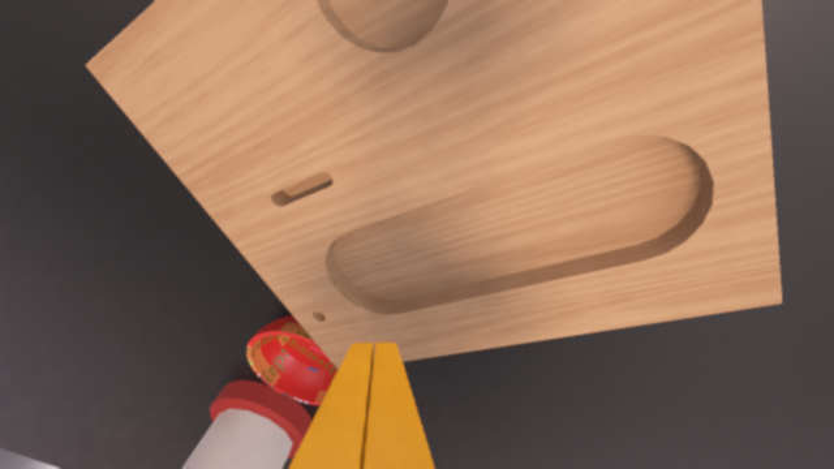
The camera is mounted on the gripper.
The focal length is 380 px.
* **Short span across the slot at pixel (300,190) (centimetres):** 0.7cm
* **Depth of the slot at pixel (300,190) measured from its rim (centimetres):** 1.0cm
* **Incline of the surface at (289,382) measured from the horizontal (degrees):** 76 degrees
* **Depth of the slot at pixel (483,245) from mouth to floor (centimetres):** 1.1cm
